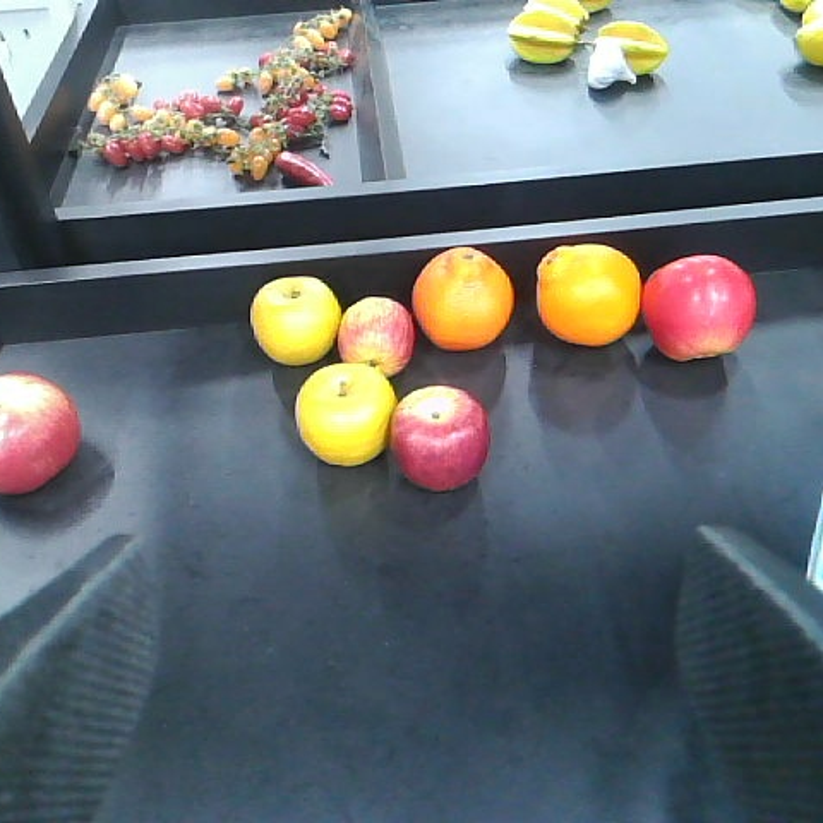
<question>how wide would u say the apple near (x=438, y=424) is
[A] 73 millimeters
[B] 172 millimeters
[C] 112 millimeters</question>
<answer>[A] 73 millimeters</answer>
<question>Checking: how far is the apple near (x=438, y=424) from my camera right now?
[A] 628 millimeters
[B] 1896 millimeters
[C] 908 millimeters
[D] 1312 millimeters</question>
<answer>[A] 628 millimeters</answer>
